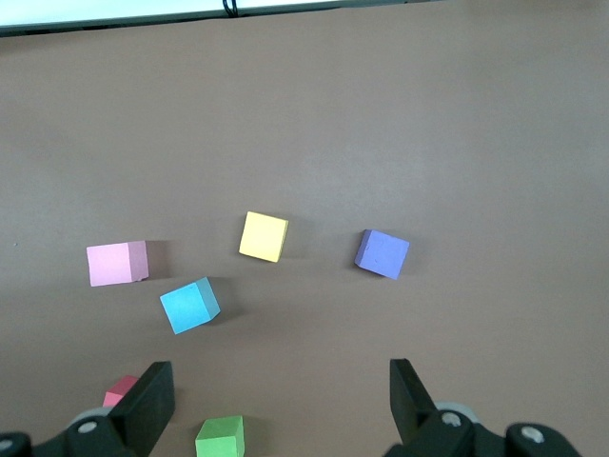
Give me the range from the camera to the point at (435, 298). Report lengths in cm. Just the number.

60.0

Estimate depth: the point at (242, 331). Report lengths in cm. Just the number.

60.1

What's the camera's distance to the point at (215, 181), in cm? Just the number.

59.5

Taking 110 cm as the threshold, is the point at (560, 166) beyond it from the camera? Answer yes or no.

No

